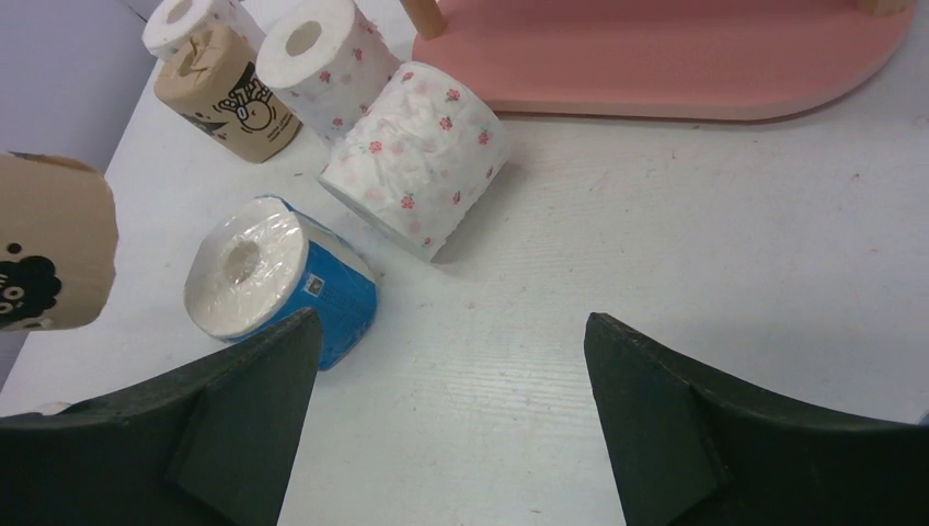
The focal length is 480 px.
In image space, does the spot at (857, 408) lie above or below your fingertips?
below
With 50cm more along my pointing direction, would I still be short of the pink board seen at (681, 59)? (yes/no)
no
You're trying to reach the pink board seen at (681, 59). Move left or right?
right
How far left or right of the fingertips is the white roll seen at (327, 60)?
left by 10.7cm
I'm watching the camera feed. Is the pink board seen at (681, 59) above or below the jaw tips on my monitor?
above
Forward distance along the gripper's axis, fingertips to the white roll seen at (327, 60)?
29.6cm
